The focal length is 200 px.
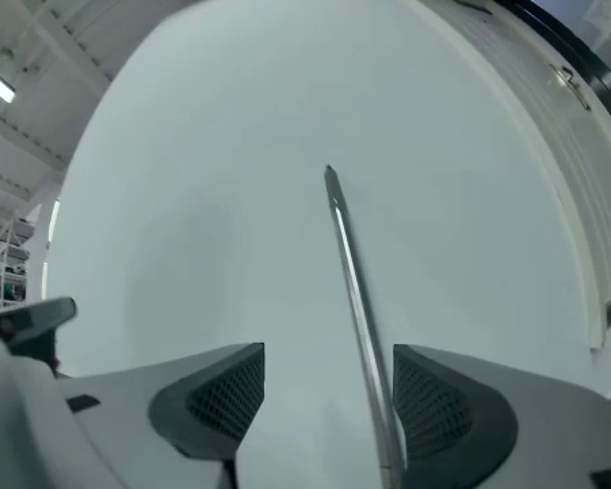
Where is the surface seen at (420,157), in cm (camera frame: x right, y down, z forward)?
(22.9, -17.6, 35.2)

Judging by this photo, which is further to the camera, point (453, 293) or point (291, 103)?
point (291, 103)

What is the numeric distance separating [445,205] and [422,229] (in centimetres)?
7.0

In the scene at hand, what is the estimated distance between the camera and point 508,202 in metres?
0.296

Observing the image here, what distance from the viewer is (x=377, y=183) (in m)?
0.361

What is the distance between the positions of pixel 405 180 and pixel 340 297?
25.1 cm

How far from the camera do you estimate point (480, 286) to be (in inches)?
11.32

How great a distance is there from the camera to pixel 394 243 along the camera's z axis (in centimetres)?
33.9

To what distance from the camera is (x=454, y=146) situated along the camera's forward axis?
13.39 inches

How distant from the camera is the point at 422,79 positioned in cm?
37.7

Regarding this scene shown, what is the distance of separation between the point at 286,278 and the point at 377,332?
0.613 ft

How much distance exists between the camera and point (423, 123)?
361 millimetres

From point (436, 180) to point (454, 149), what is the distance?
0.096 meters

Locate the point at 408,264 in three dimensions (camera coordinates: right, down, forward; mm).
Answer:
(179, 37, 328)

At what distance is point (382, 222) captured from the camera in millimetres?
349

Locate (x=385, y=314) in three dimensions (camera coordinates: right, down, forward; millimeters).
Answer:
(135, 122, 323)

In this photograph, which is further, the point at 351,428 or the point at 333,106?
the point at 333,106

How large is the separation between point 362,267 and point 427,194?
188mm

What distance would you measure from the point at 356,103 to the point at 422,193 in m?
0.254

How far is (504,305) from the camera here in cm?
26.5

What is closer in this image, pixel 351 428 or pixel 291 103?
pixel 351 428
